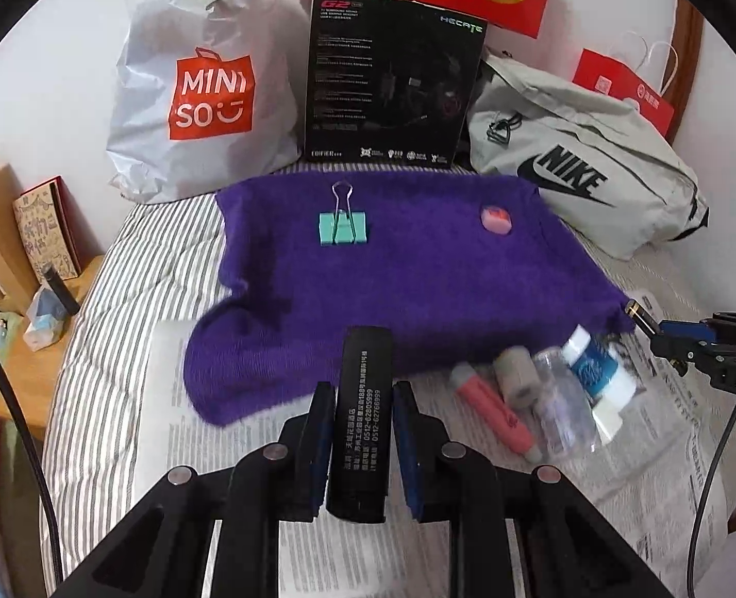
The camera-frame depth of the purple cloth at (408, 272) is 27 centimeters.
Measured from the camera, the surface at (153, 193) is 29 centimeters away.
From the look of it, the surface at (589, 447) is 15 centimeters from the camera.
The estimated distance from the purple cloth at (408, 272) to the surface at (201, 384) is 18 centimeters.
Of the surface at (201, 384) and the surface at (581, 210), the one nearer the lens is the surface at (201, 384).
